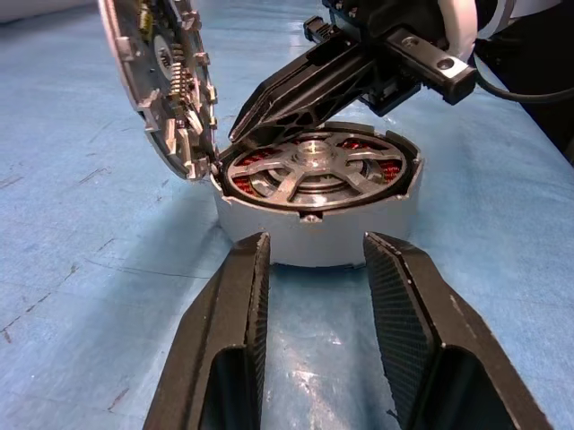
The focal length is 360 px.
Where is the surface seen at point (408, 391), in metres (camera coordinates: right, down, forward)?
(0.023, 0.033, 0.067)

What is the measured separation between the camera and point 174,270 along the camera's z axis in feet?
0.491

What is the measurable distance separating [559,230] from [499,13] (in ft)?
0.357

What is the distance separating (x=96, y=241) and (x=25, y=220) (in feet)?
0.145

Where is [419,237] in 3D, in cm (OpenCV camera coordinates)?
(6.2, 0.9, 16.7)

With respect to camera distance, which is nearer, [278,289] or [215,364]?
[215,364]

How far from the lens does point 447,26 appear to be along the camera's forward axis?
145mm

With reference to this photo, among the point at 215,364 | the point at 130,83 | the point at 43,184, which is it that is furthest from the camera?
the point at 43,184

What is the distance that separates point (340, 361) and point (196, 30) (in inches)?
5.38

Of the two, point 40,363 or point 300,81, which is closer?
point 40,363

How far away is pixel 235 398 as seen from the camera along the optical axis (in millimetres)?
62

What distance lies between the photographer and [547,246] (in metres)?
0.163

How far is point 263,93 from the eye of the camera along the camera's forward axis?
16.3 centimetres

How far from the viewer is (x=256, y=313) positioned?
0.066 meters

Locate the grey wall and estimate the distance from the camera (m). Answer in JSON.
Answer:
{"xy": [315, 233], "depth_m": 0.118}

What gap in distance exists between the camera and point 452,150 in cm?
23.3

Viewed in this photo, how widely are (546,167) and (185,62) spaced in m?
0.218

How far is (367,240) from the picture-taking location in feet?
0.311
